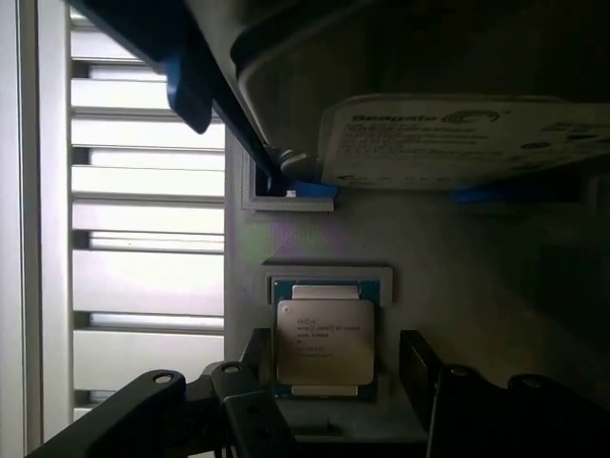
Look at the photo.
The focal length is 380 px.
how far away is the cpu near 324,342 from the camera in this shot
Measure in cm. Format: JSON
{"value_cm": 16.0}
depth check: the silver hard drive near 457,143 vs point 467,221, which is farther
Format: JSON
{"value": "point 467,221"}
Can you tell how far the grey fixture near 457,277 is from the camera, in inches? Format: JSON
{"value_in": 6.7}
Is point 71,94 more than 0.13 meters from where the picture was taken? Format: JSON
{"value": true}
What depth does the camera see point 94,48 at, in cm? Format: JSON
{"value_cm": 17.5}
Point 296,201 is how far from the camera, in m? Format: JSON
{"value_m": 0.132}
